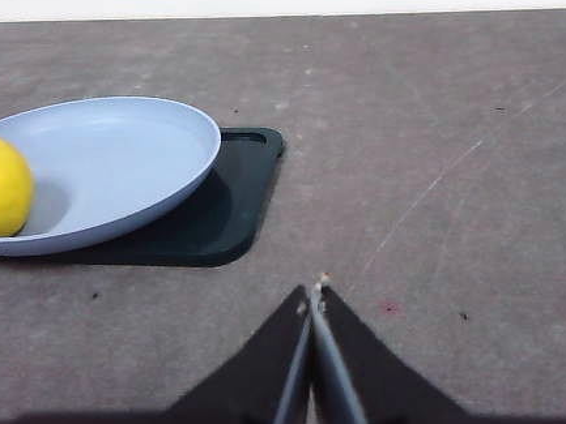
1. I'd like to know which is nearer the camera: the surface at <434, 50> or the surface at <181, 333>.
surface at <181, 333>
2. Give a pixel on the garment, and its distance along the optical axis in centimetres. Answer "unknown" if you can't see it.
unknown
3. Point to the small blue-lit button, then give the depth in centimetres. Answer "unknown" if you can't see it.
unknown
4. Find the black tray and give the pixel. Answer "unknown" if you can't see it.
<226, 209>
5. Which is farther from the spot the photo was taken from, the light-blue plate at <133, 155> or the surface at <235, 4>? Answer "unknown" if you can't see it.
surface at <235, 4>
